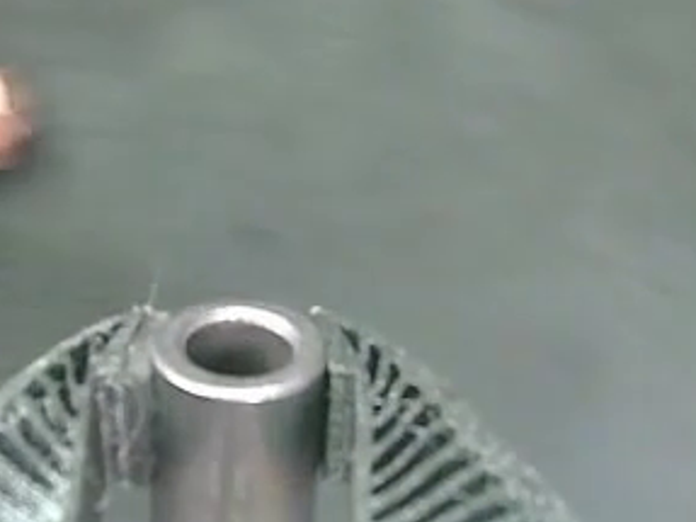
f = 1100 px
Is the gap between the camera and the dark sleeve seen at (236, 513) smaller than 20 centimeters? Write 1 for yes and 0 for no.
1

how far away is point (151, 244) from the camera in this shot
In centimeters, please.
Approximately 20.8 centimeters.

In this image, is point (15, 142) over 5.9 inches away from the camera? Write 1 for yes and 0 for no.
1

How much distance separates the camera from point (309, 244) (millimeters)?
Approximately 203 millimeters.

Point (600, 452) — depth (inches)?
Approximately 7.7 inches.

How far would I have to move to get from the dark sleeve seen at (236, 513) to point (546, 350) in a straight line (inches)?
Approximately 3.4 inches.

